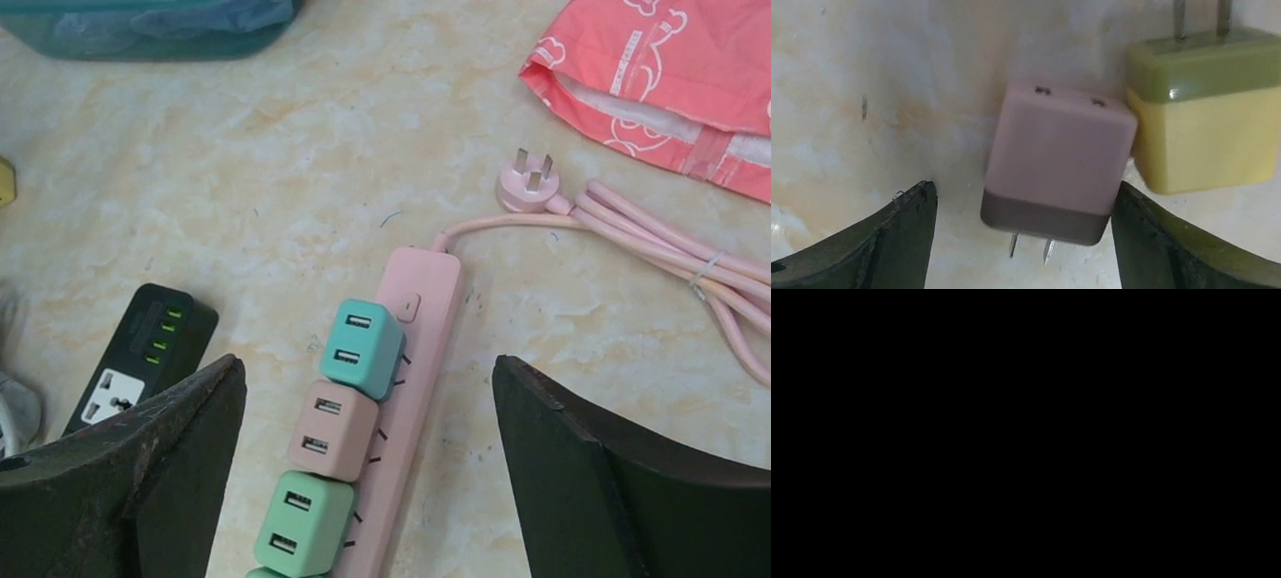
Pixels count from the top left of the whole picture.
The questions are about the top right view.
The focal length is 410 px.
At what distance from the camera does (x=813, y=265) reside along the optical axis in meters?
0.073

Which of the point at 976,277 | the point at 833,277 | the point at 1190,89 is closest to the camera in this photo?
the point at 833,277

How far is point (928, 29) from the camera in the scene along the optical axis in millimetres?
131

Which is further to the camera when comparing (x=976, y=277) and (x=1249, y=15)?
(x=976, y=277)

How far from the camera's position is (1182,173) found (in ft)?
0.403

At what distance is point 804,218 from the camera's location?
0.158m

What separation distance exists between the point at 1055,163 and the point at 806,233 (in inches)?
4.26

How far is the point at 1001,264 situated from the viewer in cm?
16.7

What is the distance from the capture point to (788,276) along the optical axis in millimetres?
65

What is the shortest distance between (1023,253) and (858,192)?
0.225ft

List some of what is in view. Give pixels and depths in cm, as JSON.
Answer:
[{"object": "pink plug", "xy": [1056, 158], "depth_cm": 12.0}, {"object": "yellow plug", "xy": [1210, 115], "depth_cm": 11.5}]

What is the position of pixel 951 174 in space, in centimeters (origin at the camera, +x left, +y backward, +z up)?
(2.8, -15.1, -1.1)

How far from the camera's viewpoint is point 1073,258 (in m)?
0.166

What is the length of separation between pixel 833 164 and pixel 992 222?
0.066 metres

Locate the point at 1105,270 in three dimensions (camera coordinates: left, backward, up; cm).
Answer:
(-3.3, -16.9, -5.2)

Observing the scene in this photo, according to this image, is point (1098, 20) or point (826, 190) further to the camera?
point (826, 190)

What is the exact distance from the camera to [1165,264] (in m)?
0.094

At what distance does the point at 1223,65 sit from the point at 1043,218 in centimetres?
6.7
